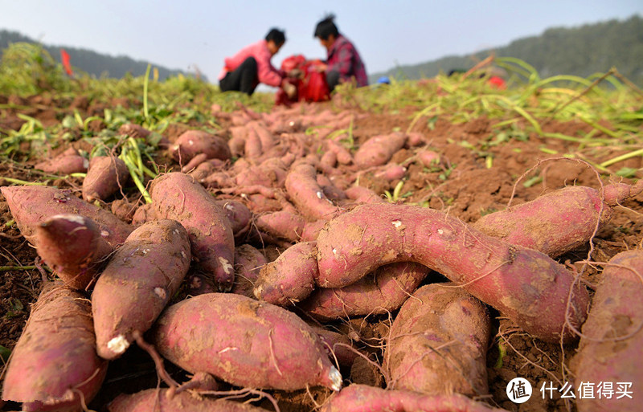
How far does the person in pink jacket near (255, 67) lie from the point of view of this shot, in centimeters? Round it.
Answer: 415 cm
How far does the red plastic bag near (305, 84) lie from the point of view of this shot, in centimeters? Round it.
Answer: 406 cm
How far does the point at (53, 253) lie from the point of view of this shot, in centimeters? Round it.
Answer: 119 cm
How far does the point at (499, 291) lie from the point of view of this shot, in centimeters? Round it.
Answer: 131 cm
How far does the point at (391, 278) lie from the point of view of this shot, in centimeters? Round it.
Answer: 145 cm
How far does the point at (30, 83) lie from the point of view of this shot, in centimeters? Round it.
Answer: 298 cm
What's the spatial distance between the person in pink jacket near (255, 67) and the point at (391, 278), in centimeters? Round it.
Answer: 342 cm
